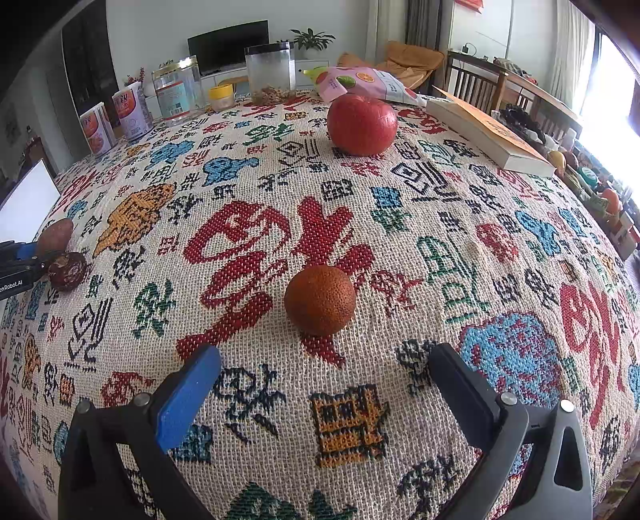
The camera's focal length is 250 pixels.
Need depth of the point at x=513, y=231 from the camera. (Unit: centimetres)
Roughly 16.3 cm from the viewpoint.
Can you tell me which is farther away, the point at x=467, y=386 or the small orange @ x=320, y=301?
It would be the small orange @ x=320, y=301.
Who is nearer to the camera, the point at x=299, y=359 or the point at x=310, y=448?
The point at x=310, y=448 is closer.
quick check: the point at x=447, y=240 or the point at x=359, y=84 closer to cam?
The point at x=447, y=240 is in front.
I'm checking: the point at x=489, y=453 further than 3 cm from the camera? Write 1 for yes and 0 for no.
1
